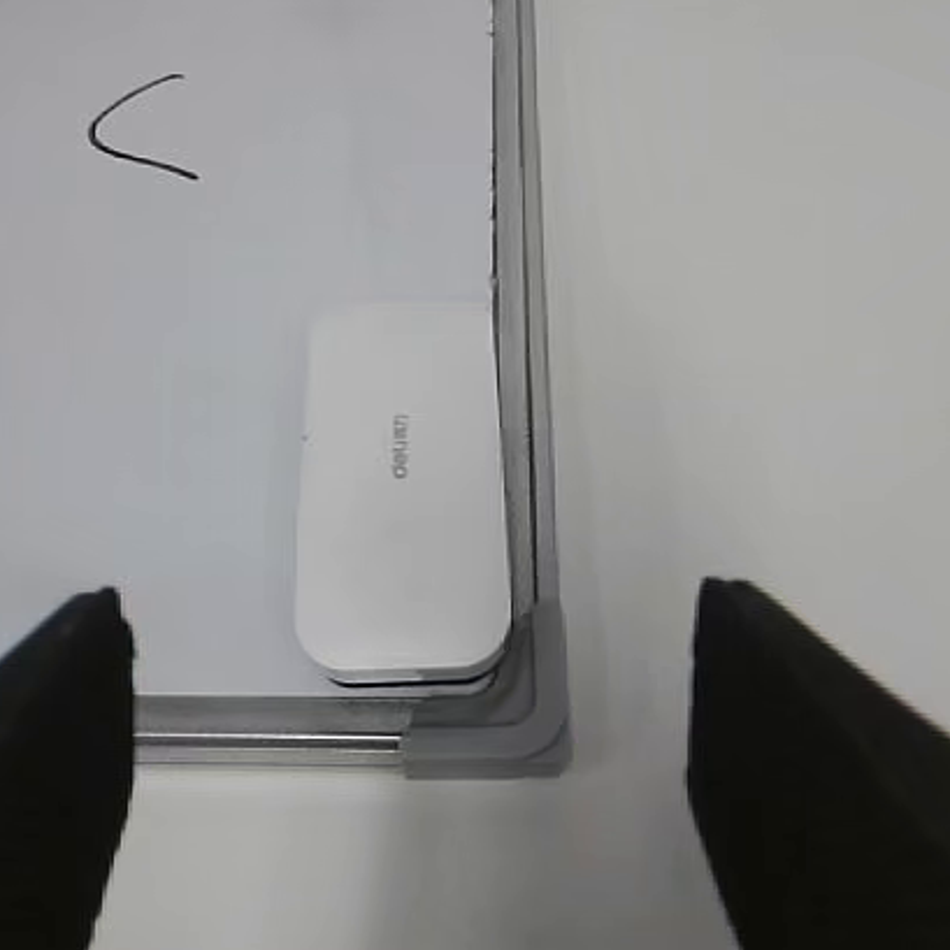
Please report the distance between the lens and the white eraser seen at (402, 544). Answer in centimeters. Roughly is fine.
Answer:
34 cm from the camera.
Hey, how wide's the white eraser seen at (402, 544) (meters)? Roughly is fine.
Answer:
roughly 0.06 m
